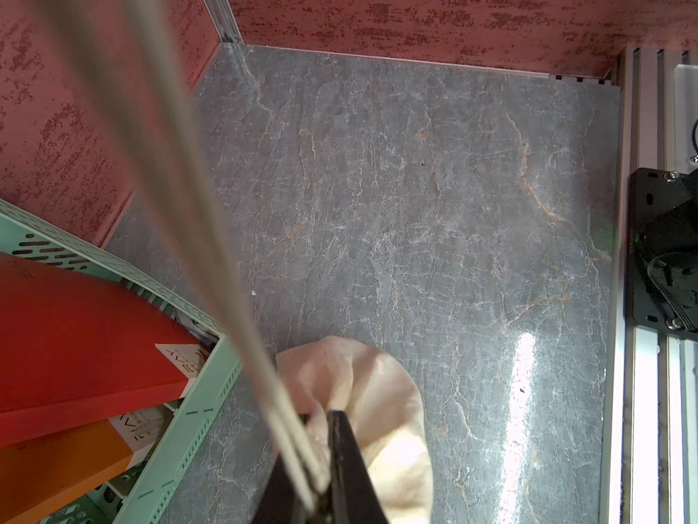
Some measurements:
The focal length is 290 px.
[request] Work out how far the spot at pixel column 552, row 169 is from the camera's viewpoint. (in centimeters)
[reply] Approx. 44.5 cm.
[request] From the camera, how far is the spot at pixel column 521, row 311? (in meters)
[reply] Approx. 0.382 m.
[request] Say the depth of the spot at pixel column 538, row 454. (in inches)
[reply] Approx. 13.1 in.
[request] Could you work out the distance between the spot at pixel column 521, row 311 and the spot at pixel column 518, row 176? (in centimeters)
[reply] Approx. 18.4 cm.
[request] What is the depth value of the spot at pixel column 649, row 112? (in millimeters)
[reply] Approx. 462 mm.
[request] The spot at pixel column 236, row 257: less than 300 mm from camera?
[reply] No.
